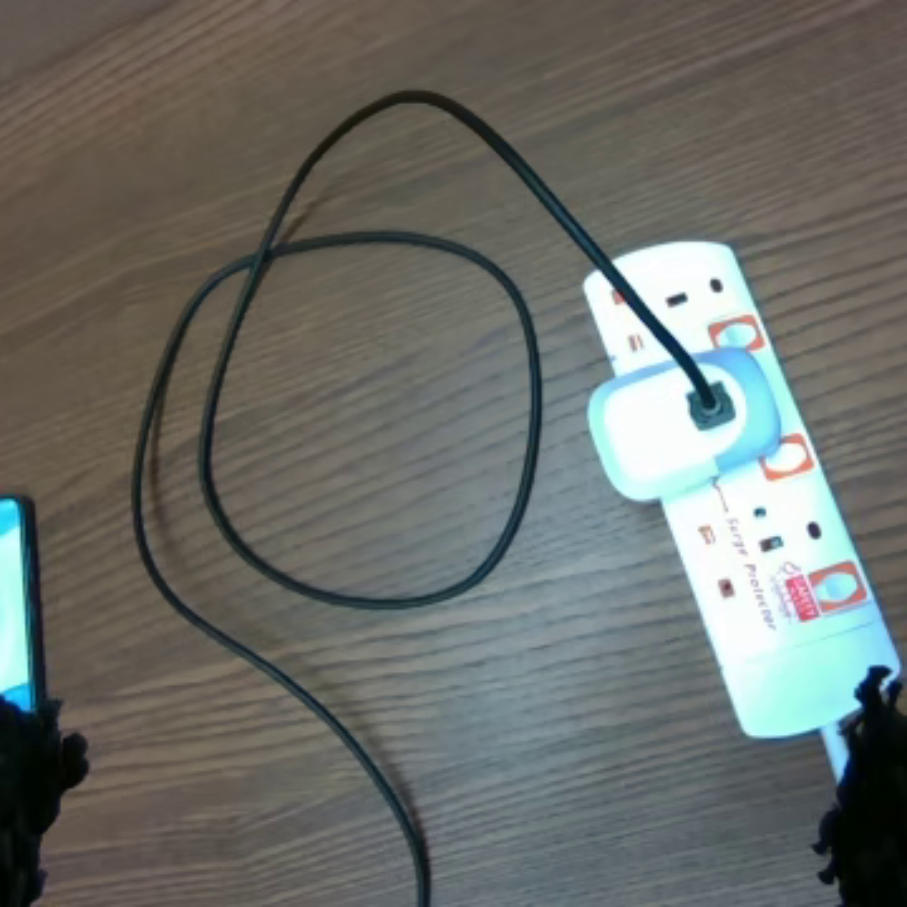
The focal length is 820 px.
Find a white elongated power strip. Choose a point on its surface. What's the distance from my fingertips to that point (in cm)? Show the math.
Where the fingertips would meet: pixel (454, 750), depth: about 9.5 cm
White elongated power strip: pixel (774, 568), depth: about 32.1 cm
Forward = object depth - fingertip depth = 32.1 - 9.5 = 22.6 cm
Right of the fingertips: about 12.6 cm
Down from the fingertips: about 1.2 cm
Total distance = sqrt(forward^2 + right^2 + down^2) = sqrt(22.6^2 + 12.6^2 + 1.2^2) = 25.9 cm
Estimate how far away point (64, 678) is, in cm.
43.1
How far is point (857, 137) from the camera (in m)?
0.36
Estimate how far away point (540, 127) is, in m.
0.40
